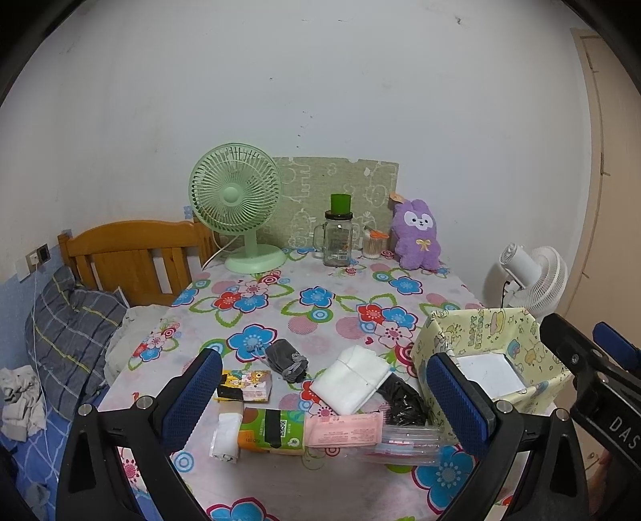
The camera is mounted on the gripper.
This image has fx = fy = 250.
pixel x=202, y=240 depth value (m) = 0.718
additional distance the small container at x=375, y=243 beyond the white folded cloth at x=353, y=379 (m) = 0.401
depth of the small yellow pack at x=244, y=385 (m) = 0.283
measured depth of the purple plush at x=417, y=237 (m) = 0.639
Euclidean the purple plush at x=417, y=237–the green lid at x=340, y=204 (m) = 0.231
the tissue pack at x=269, y=431 z distance from camera (m) = 0.226
